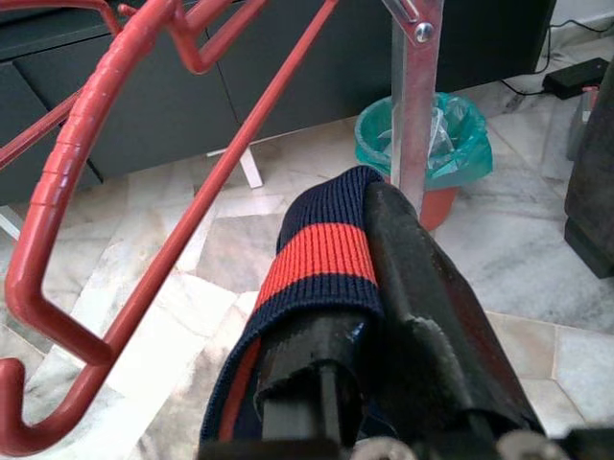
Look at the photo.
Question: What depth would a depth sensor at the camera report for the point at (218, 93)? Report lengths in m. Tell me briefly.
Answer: Measured from the camera, the point at (218, 93) is 0.840 m away.

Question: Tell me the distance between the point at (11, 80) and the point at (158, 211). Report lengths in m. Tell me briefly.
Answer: The distance from the point at (11, 80) to the point at (158, 211) is 0.510 m.

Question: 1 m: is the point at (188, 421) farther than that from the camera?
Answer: no

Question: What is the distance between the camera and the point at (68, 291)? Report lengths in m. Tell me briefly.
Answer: The point at (68, 291) lies at roughly 1.034 m from the camera.

